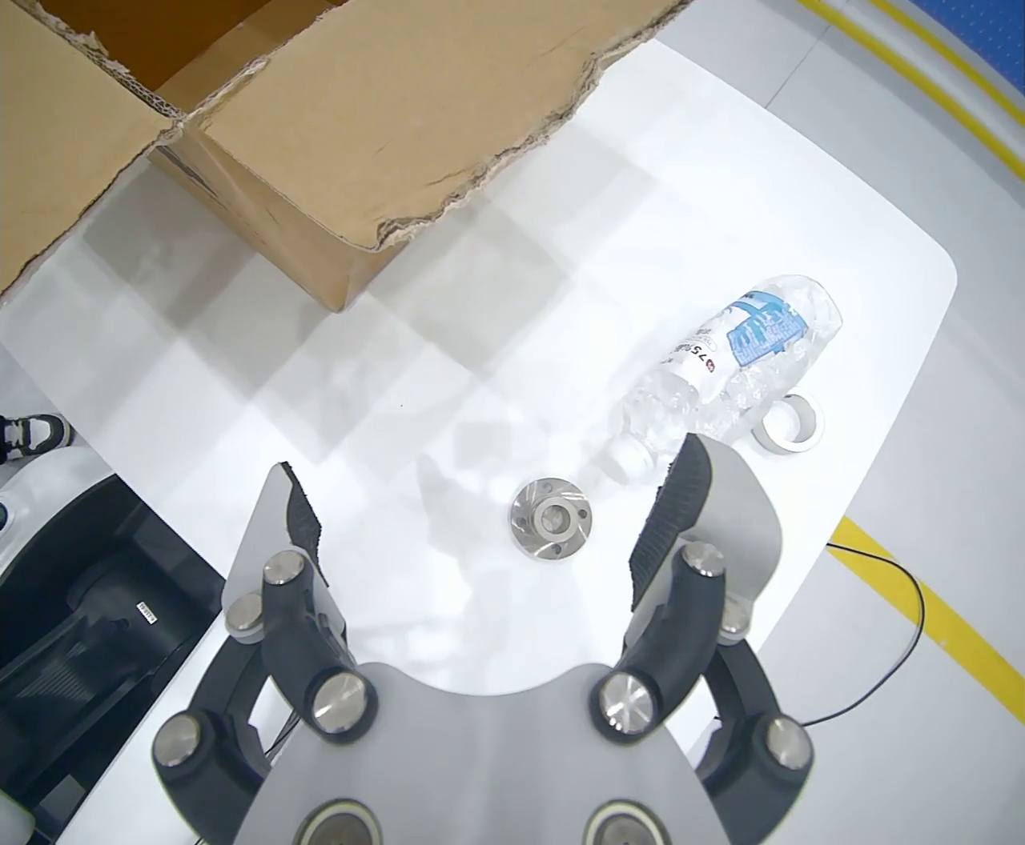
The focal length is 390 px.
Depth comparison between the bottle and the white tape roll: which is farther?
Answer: The white tape roll.
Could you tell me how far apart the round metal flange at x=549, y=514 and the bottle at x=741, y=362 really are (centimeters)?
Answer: 16.0 centimetres.
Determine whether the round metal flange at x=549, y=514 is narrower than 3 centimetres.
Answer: Nope.
